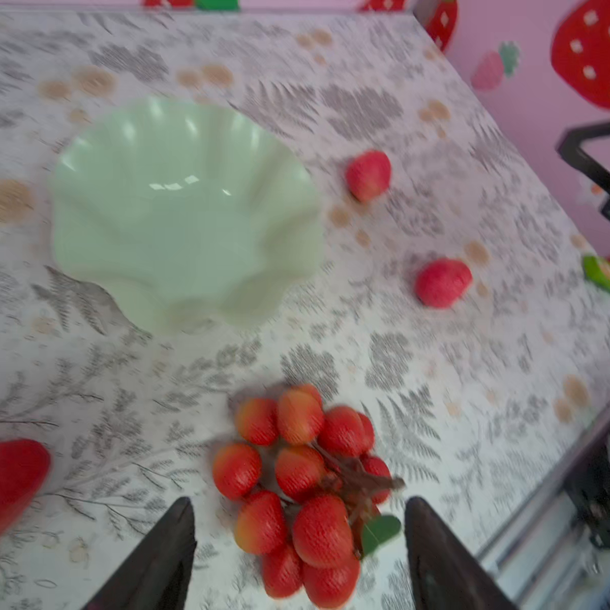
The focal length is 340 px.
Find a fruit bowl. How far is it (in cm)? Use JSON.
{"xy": [188, 223], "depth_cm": 34.5}
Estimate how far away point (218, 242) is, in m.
0.349
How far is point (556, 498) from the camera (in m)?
0.364
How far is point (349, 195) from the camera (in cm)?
43.5
